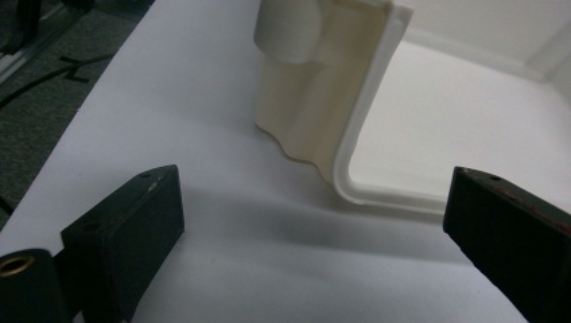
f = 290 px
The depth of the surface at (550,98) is twenty-six centimetres.
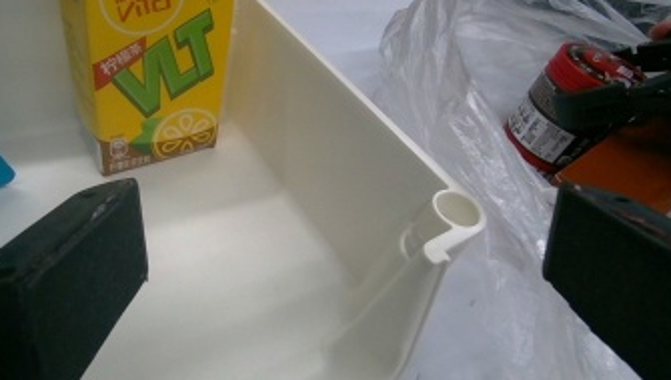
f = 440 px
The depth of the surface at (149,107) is twenty centimetres.
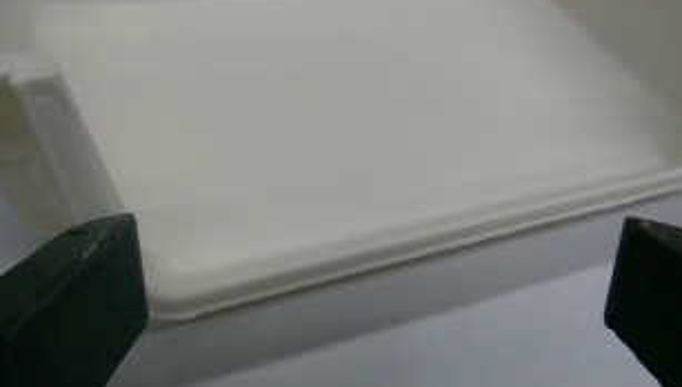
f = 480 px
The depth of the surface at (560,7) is twenty-eight centimetres.
